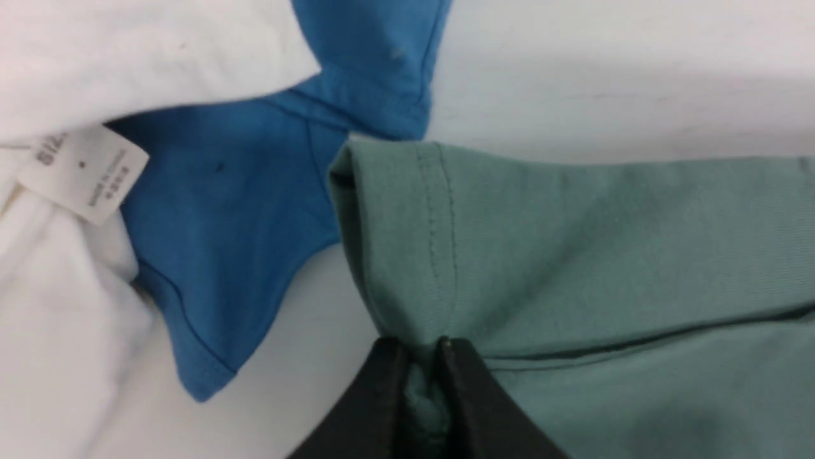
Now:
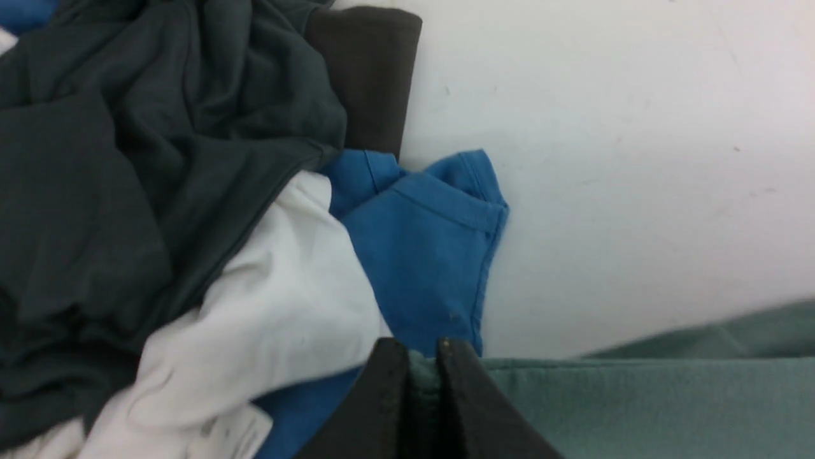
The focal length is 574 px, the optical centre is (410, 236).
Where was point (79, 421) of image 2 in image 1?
out of view
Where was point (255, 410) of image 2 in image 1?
[120, 137]
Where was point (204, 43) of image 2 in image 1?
out of view
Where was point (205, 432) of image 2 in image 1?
[46, 157]
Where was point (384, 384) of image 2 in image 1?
on the gripper
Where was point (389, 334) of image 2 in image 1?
[316, 66]
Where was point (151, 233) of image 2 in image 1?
out of view
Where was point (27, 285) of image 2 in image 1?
out of view
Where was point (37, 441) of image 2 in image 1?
out of view
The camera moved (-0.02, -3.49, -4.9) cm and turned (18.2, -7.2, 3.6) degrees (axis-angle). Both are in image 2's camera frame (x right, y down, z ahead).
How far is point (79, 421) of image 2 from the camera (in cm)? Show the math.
Same point in image 1: out of view, so can't triangulate
Depth by eye ≈ 21.6 cm
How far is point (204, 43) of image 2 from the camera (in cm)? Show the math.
Same point in image 1: out of view, so can't triangulate
Depth by eye ≈ 27.2 cm
